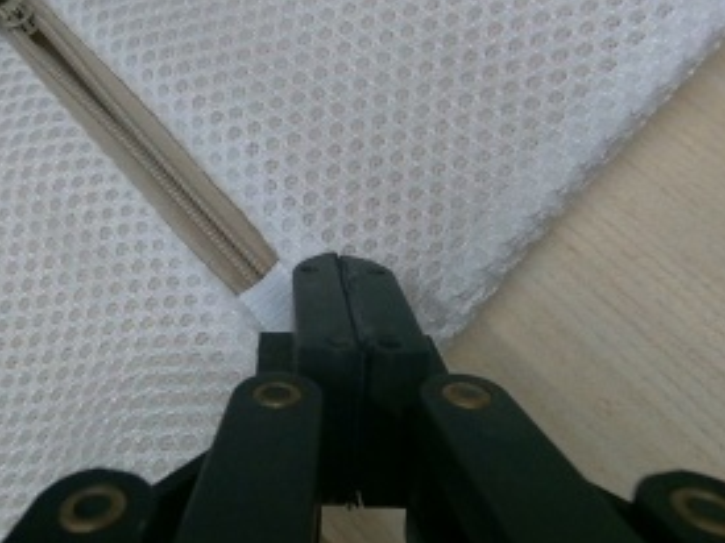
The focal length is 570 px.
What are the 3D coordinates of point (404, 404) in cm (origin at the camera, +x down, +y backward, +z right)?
(1.7, -7.5, 0.5)

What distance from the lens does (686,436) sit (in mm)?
108

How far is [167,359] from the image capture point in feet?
0.32

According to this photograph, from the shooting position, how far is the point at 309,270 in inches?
3.64

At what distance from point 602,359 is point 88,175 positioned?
0.11m

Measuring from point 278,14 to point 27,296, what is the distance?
8.2cm

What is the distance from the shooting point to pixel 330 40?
121mm

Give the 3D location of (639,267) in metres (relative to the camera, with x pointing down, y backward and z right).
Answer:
(-0.001, -0.113, 0.051)

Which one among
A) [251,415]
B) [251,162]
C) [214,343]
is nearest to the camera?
[251,415]

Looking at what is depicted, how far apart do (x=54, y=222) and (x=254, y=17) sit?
2.47 inches

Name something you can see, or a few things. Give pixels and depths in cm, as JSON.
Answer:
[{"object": "beige zipper", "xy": [141, 154], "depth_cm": 12.0}]

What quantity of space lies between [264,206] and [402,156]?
29 mm

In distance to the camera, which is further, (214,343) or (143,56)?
(143,56)

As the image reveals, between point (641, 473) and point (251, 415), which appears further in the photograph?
point (641, 473)

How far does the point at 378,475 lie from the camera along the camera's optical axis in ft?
0.25

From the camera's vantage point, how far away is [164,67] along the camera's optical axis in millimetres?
122

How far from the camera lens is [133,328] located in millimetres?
106

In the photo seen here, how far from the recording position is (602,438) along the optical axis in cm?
10.9
